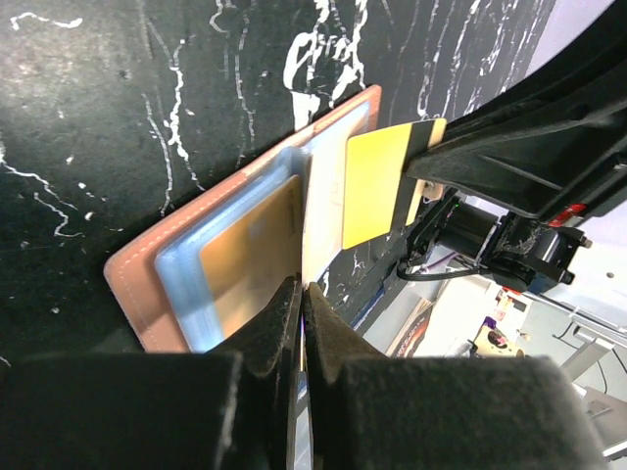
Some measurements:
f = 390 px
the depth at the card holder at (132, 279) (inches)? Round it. The range from the camera to the card holder at (132, 279) is 5 inches.
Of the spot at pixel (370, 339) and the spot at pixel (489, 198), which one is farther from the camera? Ranking the spot at pixel (489, 198) and the spot at pixel (370, 339) by depth, the farther comes out as the spot at pixel (370, 339).
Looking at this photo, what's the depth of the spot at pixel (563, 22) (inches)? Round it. The camera sees the spot at pixel (563, 22) at a depth of 21 inches.
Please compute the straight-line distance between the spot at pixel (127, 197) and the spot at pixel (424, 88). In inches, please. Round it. The distance separating the spot at pixel (127, 197) and the spot at pixel (424, 88) is roughly 9 inches.
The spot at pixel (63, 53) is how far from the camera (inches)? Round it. The spot at pixel (63, 53) lies at roughly 3 inches from the camera.
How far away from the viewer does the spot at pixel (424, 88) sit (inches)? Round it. The spot at pixel (424, 88) lies at roughly 10 inches from the camera.
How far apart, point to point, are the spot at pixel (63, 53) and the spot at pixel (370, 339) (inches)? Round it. Between the spot at pixel (63, 53) and the spot at pixel (370, 339), the distance is 19 inches.
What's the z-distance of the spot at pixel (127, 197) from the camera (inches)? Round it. The spot at pixel (127, 197) is at a depth of 4 inches.
